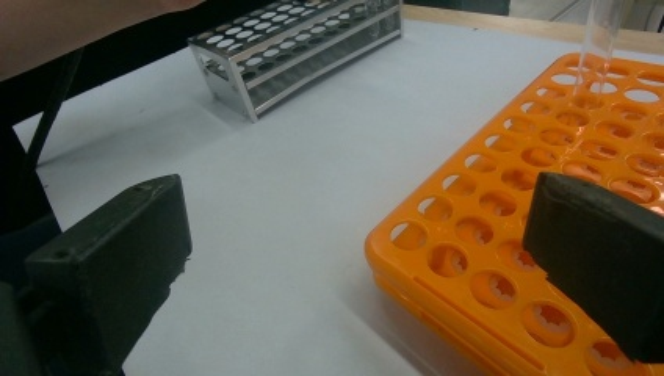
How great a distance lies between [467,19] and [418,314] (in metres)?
0.501

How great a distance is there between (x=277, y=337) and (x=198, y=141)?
23.9 centimetres

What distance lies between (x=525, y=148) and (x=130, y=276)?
206mm

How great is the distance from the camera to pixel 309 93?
39.0cm

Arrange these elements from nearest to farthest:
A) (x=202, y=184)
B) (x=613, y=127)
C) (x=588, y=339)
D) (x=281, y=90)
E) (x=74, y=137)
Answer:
(x=588, y=339), (x=613, y=127), (x=202, y=184), (x=281, y=90), (x=74, y=137)

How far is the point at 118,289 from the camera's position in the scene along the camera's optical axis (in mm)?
63

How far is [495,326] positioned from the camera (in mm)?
133

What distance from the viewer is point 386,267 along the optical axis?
6.40 inches

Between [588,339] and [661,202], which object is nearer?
[588,339]

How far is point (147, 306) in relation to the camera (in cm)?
7.1

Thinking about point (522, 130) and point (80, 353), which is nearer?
point (80, 353)

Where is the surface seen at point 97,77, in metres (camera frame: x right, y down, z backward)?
(-0.385, -0.181, -0.556)

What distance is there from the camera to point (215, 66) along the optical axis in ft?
1.175

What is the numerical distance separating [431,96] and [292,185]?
0.562ft

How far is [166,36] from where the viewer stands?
0.604 m

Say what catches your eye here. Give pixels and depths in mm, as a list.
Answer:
- orange rack (508,206): 175 mm

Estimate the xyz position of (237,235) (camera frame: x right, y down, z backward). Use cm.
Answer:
(-7.1, 3.6, -25.6)

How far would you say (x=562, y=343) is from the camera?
12.7 cm
